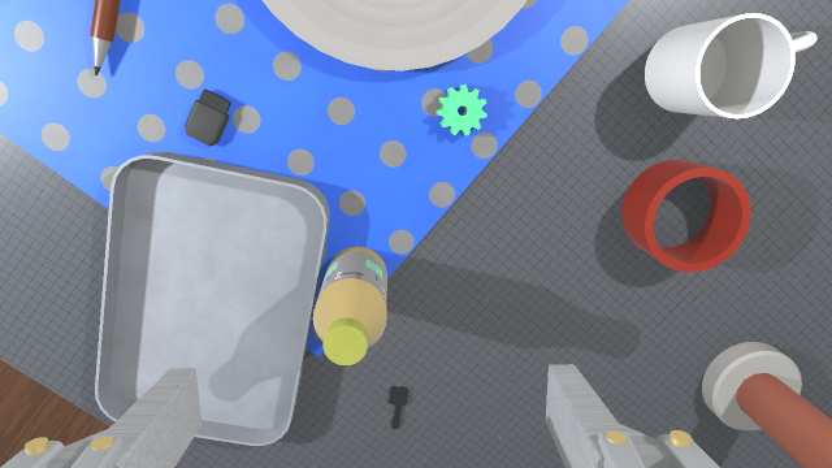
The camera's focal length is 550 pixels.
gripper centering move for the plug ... Left 15.6 centimeters and up 7.6 centimeters
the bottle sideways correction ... Left 3.0 centimeters
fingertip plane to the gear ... 31.4 centimeters
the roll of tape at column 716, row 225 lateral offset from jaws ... Right 29.0 centimeters
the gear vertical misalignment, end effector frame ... Up 8.1 centimeters
